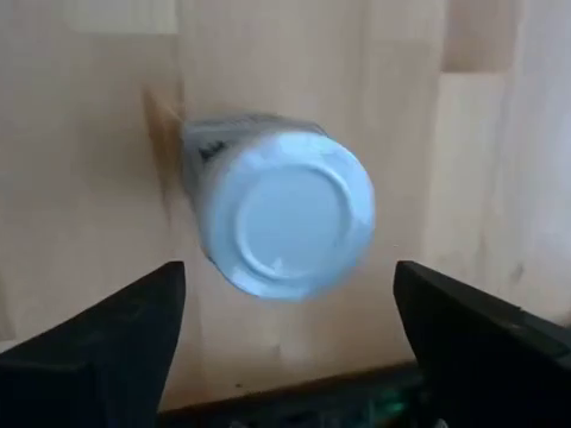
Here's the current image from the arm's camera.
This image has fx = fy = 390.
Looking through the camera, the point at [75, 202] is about 18.0 centimetres away.
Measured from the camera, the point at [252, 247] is 9.8 centimetres away.
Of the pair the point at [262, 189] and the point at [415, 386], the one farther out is the point at [415, 386].
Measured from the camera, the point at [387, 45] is 20.7 centimetres away.
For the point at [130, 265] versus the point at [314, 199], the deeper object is the point at [130, 265].
